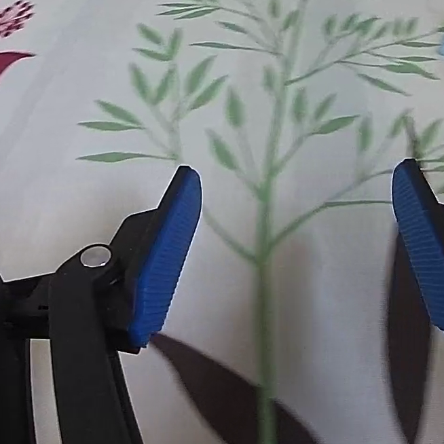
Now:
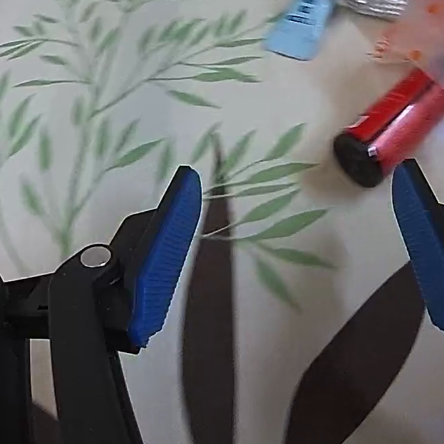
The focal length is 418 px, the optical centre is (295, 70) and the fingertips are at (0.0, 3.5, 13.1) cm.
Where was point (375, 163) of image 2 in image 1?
out of view
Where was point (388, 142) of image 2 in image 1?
out of view
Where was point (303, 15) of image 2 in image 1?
out of view
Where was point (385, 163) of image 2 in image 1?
out of view
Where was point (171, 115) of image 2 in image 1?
[365, 95]
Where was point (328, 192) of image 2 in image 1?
out of view
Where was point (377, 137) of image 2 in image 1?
out of view
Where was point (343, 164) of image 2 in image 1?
out of view
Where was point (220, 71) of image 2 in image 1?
[404, 65]
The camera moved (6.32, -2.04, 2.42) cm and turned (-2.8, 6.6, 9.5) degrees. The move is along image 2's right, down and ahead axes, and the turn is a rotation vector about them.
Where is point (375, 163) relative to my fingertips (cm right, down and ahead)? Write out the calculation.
In image 1: out of view, so can't triangulate
Estimated depth ≈ 13.4 cm
Right of the camera = (x - centre x) × depth / focal length = (375 - 295) × 13.4 / 418 = 2.6 cm
Down from the camera = (y - centre y) × depth / focal length = (163 - 70) × 13.4 / 418 = 3.0 cm
From the fingertips = (right, down, depth) - fingertips = (2.6, 3.0, 13.4) - (0.0, 3.5, 13.1) = (2.6, -0.5, 0.3) cm
Between the fingers? maybe
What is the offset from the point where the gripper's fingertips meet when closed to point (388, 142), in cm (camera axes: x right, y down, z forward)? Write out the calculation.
In image 1: out of view, so can't triangulate
Estimated depth ≈ 13.7 cm
Right of the camera = (x - centre x) × depth / focal length = (388 - 295) × 13.7 / 418 = 3.0 cm
Down from the camera = (y - centre y) × depth / focal length = (142 - 70) × 13.7 / 418 = 2.4 cm
From the fingertips = (right, down, depth) - fingertips = (3.0, 2.4, 13.7) - (0.0, 3.5, 13.1) = (3.0, -1.1, 0.6) cm
Between the fingers? maybe
